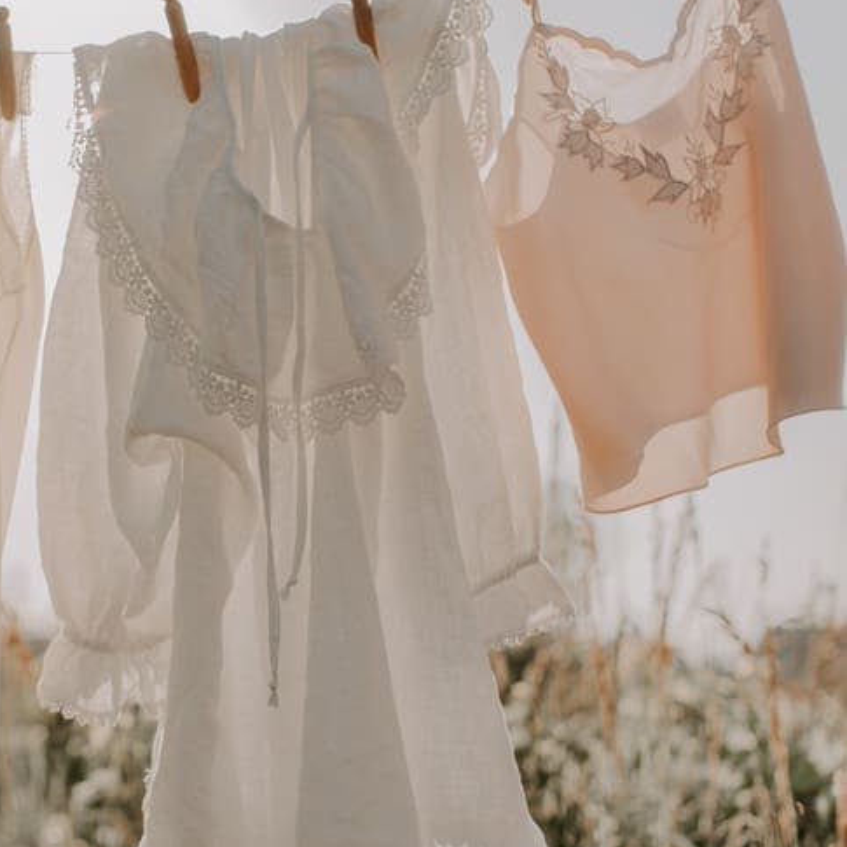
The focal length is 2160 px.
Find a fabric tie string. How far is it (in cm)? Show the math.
Location: (299, 423)
Endpoints: (271, 702), (311, 103)
Apparent size = sqrt((311 - 271)^2 + (702 - 103)^2) = 600 px
Physical size: about 48.2 cm
Distance = focal length * physical size / apparent size = 2160 * 48.2 / 600 = 173.5 cm
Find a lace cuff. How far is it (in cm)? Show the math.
Location: (103, 680)
Endpoints: (37, 681), (166, 676)
Apparent size = sqrt((166 - 37)^2 + (681 - 676)^2) = 129 px
Physical size: about 11.0 cm
Distance = focal length * physical size / apparent size = 2160 * 11.0 / 129 = 184.2 cm
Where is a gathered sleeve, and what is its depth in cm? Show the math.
Location: (103, 498)
Endpoints: (84, 182), (110, 722)
Apparent size = sqrt((110 - 84)^2 + (722 - 182)^2) = 541 px
Physical size: about 46.3 cm
Distance = focal length * physical size / apparent size = 2160 * 46.3 / 541 = 184.9 cm
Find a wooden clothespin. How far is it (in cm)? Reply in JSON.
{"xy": [182, 42], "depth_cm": 189.1}
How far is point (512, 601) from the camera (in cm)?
180.7
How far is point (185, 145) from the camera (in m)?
1.83
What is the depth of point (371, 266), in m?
1.77
